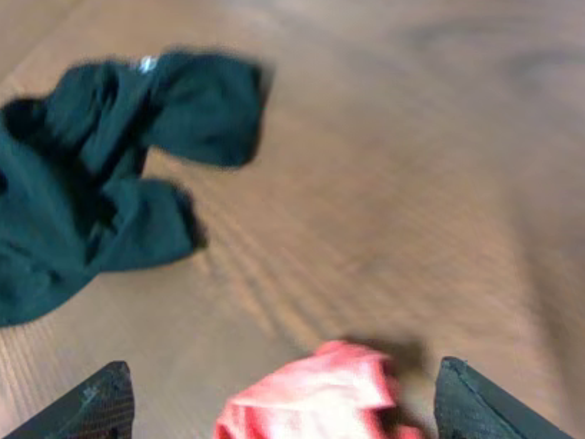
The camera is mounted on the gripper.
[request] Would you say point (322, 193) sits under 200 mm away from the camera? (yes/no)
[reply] no
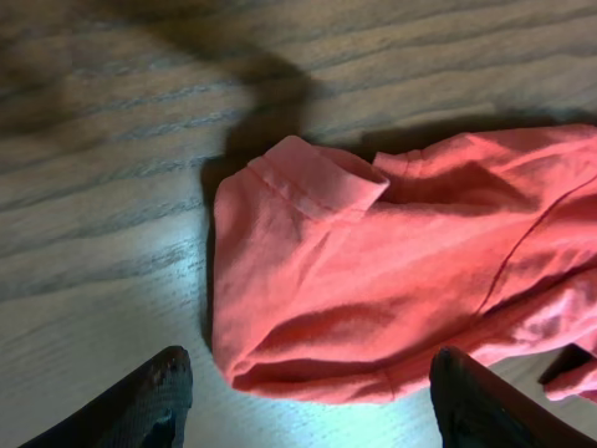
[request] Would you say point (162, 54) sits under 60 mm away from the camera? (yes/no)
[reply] no
